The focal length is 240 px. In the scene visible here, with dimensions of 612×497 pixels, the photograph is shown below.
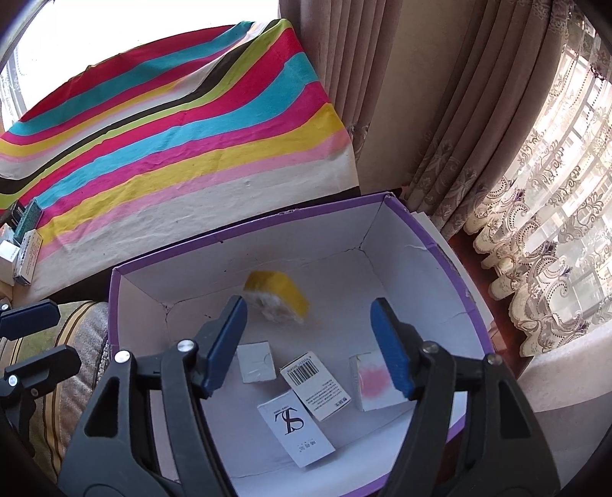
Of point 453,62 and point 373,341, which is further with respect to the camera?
point 453,62

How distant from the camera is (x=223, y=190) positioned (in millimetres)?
232

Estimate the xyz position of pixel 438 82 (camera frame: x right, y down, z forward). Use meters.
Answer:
(0.434, -0.523, 0.571)

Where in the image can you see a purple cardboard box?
[439, 244]

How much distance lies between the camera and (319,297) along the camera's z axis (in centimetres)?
28.8

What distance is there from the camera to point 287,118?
30.5 centimetres

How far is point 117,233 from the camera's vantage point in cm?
18.8

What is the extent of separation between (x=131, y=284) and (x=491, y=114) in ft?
2.881

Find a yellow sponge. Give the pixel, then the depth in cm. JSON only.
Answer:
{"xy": [281, 296], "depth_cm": 21.6}

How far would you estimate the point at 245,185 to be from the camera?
23.8cm

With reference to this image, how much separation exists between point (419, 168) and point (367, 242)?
747 millimetres

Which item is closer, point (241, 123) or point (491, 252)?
point (241, 123)

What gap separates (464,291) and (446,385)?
17.4 centimetres

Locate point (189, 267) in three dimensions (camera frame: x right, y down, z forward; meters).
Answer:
(-0.119, 0.029, 0.211)

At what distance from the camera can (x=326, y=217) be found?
0.237m

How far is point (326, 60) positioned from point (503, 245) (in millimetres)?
881

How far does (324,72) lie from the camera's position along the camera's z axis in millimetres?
367

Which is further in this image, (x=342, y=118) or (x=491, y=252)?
(x=491, y=252)

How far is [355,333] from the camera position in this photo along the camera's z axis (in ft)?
0.871
